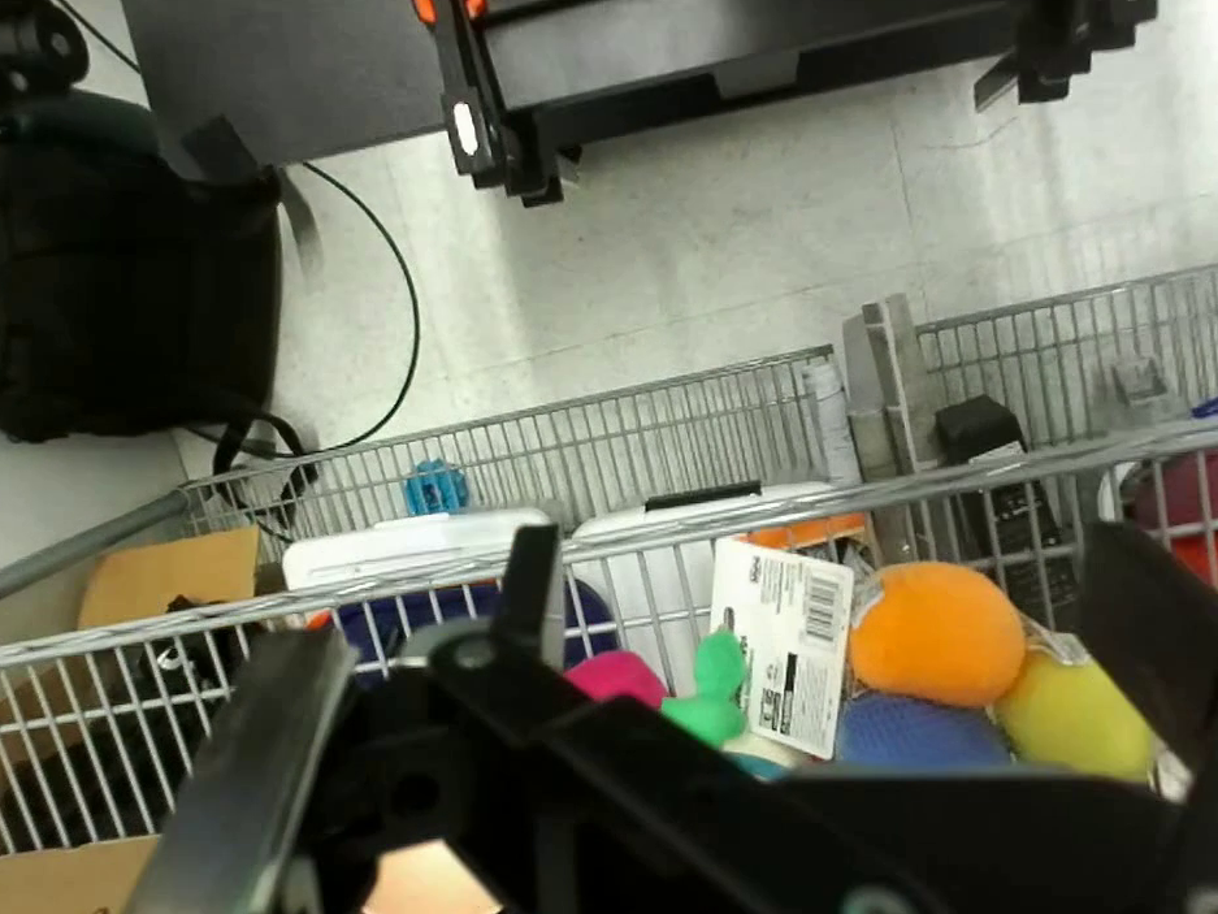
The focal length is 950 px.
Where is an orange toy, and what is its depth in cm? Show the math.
Position in the image: (936, 649)
Edges: (861, 617), (1024, 649)
Size in the image = sqrt((1024 - 861)^2 + (649 - 617)^2) = 166 px
True size: about 7.6 cm
Depth = focal length * true size / size in the image = 950 * 7.6 / 166 = 43.5 cm
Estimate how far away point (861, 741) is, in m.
0.464
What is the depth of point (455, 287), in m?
1.232
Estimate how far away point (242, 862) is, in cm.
8.2
